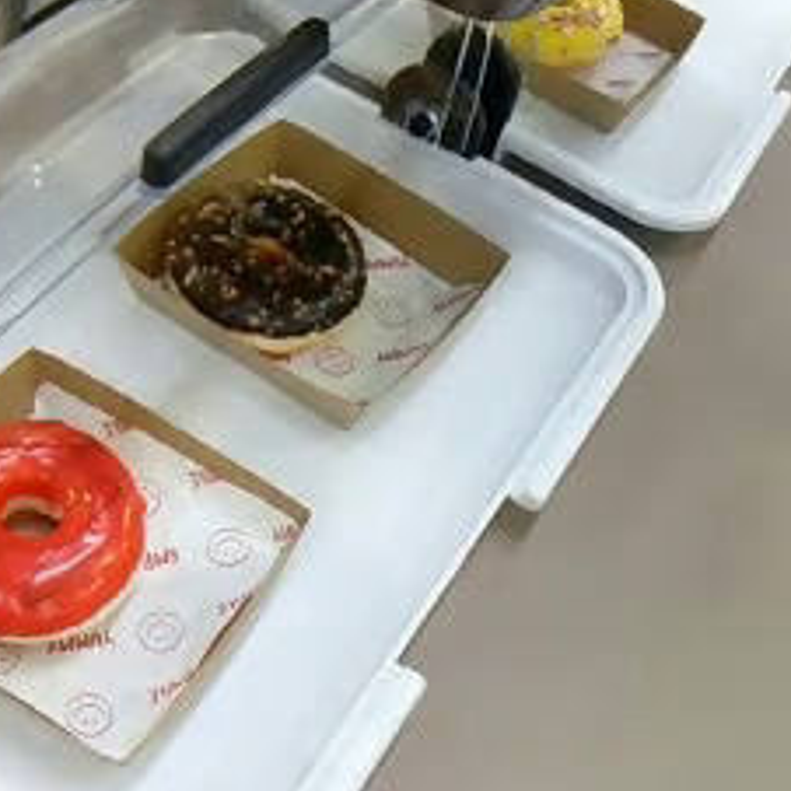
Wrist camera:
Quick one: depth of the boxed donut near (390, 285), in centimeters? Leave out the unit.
60.0
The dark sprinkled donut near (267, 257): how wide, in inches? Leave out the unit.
3.5
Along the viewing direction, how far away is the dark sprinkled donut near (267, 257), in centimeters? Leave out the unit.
56.1
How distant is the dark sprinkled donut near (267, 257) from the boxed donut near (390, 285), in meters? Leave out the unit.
0.066
